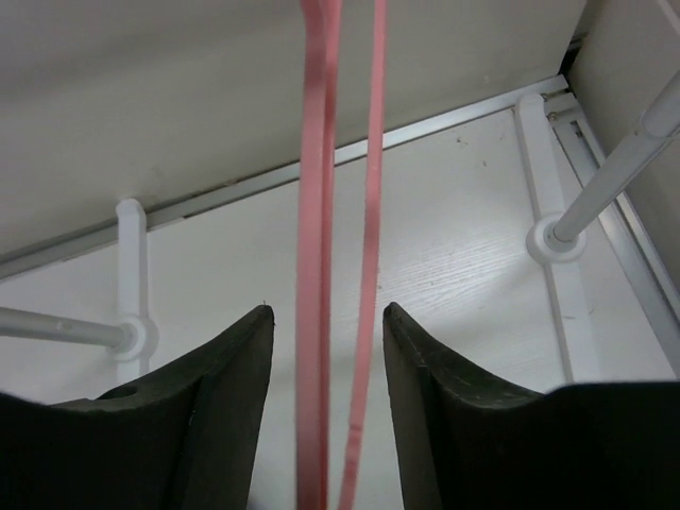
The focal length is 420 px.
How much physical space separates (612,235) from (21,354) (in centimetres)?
76.2

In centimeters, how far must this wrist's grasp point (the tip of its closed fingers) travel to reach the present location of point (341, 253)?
37.2

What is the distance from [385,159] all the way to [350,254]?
134 millimetres

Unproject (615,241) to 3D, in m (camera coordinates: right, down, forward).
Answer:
(0.316, -0.019, 0.479)

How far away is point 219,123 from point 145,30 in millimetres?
135

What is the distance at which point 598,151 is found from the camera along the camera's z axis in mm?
512

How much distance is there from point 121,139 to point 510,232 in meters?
0.453

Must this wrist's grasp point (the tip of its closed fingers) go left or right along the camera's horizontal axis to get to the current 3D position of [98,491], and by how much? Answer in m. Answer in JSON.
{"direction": "left", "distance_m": 0.025}

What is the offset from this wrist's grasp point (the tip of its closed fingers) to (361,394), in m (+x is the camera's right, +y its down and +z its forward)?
(0.027, 0.133, 0.320)

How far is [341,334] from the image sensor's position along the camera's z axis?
19.47 inches

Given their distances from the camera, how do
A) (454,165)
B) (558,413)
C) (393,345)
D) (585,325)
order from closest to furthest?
1. (558,413)
2. (393,345)
3. (585,325)
4. (454,165)

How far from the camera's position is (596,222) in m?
0.484

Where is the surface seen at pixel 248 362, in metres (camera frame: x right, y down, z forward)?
(-0.025, 0.028, 0.112)

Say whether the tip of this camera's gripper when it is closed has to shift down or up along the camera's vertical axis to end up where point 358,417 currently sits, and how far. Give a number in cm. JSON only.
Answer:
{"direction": "down", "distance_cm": 15.6}

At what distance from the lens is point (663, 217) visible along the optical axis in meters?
0.457

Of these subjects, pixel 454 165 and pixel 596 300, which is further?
pixel 454 165

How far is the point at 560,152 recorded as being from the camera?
51.3 centimetres

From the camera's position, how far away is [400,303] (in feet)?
1.618

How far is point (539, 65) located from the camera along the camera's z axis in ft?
1.719

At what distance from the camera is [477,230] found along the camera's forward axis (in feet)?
1.643

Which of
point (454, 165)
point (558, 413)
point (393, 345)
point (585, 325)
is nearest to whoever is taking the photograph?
point (558, 413)

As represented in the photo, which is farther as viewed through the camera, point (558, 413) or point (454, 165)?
point (454, 165)

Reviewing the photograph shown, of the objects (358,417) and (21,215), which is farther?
(21,215)

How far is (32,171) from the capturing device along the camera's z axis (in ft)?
1.530

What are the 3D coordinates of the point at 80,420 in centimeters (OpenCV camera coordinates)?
(-2.7, 1.7, 4.3)

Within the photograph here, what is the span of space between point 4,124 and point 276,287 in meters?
0.318

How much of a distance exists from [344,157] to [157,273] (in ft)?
0.955
